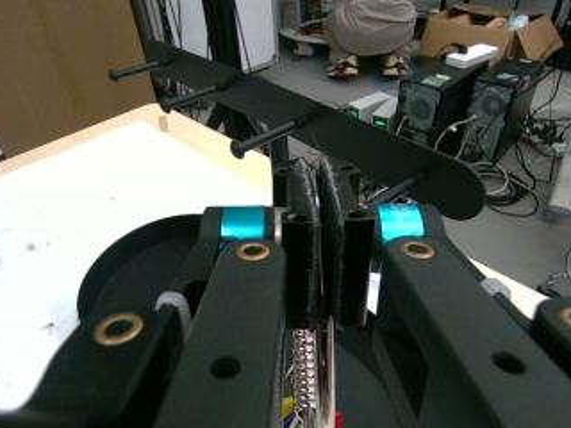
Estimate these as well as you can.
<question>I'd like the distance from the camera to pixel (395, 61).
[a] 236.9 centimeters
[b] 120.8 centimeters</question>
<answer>[a] 236.9 centimeters</answer>
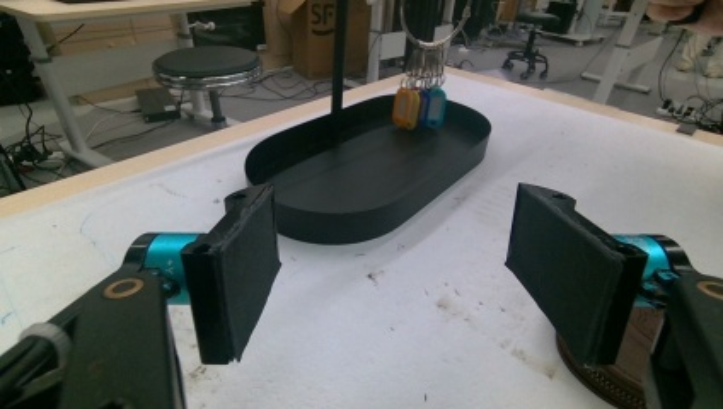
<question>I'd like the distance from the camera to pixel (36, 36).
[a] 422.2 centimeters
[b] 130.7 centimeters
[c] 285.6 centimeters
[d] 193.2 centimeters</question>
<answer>[b] 130.7 centimeters</answer>
